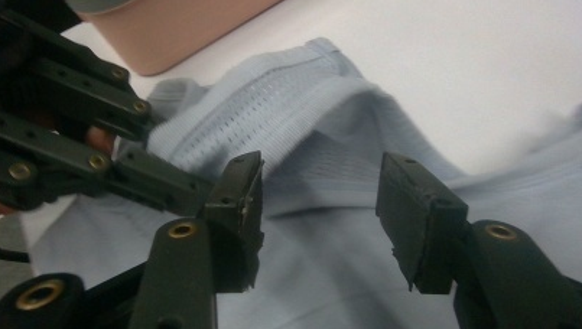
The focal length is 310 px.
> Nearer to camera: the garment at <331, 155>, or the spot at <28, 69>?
The garment at <331, 155> and the spot at <28, 69> differ in depth, and the closer of them is the spot at <28, 69>.
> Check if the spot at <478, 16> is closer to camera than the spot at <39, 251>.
no
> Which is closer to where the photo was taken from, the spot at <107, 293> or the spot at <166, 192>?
Between the spot at <107, 293> and the spot at <166, 192>, the lens is nearest to the spot at <107, 293>.
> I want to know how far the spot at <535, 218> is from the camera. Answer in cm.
The spot at <535, 218> sits 17.0 cm from the camera.
